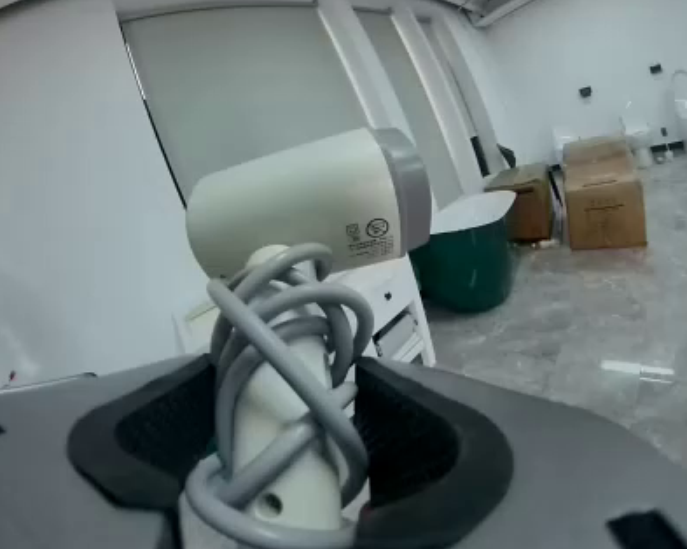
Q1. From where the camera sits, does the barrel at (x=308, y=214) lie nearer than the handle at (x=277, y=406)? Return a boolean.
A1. False

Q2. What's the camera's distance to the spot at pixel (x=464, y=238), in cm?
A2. 129.9 centimeters.

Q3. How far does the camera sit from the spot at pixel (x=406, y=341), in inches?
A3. 50.7 inches.

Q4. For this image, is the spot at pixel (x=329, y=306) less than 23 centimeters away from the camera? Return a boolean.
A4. True

